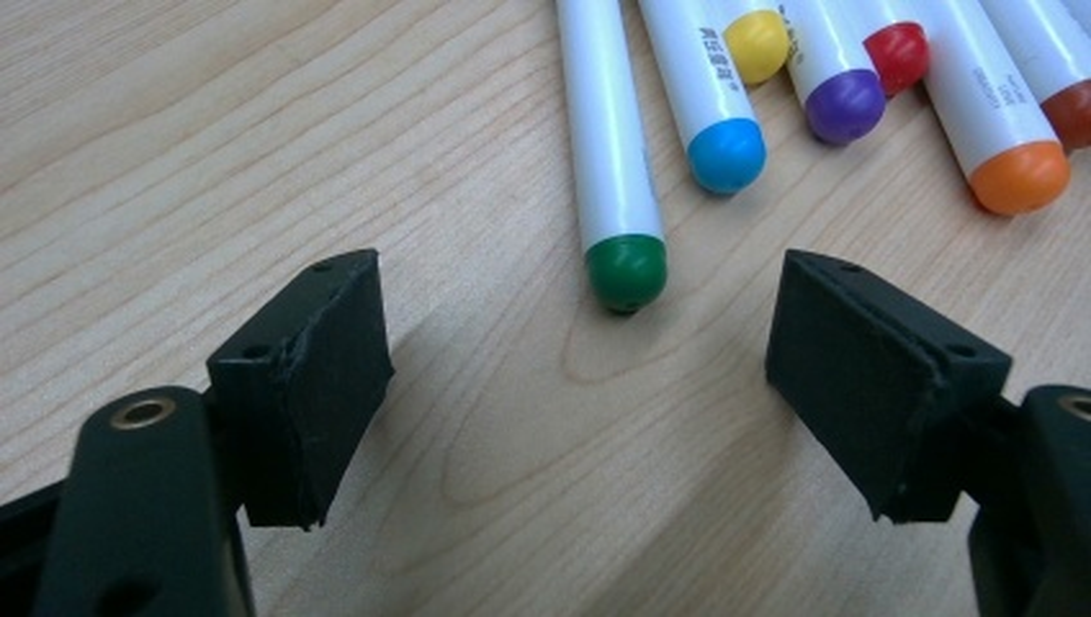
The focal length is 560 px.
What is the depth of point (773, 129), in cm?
12.7
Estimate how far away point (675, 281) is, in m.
0.111
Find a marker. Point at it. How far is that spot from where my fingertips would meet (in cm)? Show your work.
Where the fingertips would meet: at (570, 283), depth ≈ 10.8 cm
Marker: at (626, 271), depth ≈ 9.7 cm
Forward = object depth − fingertip depth = 9.7 − 10.8 = -1.1 cm
Right of the fingertips ≈ 0.9 cm
Down from the fingertips ≈ -0.2 cm
Total distance = √(forward² + right² + down²) = √((-1.1)² + 0.9² + (-0.2)²) = 1.4 cm
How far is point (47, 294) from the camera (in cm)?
10.8
